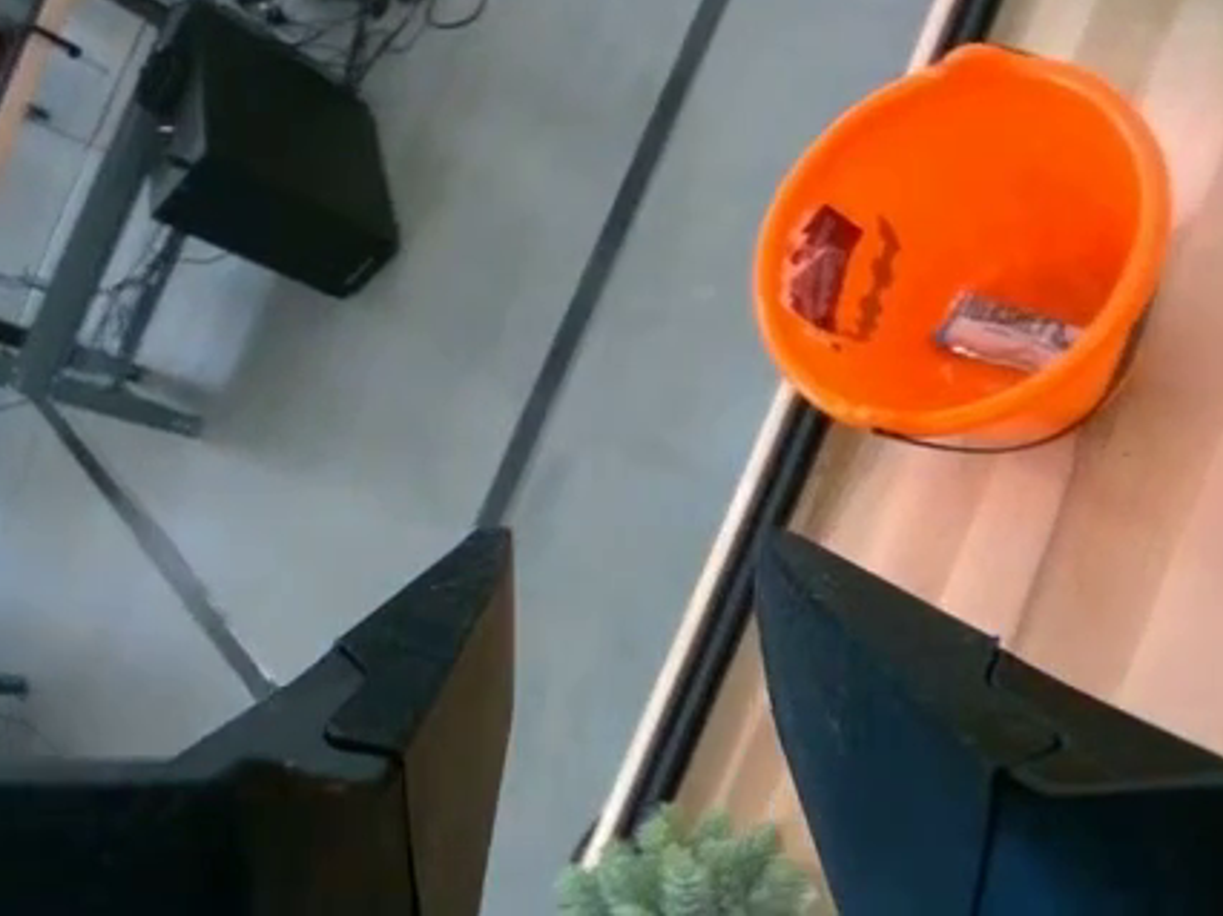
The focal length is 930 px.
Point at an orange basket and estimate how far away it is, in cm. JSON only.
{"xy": [977, 188], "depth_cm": 45.6}
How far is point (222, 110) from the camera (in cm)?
216.0
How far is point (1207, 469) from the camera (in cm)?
41.2
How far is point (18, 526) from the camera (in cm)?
376.7
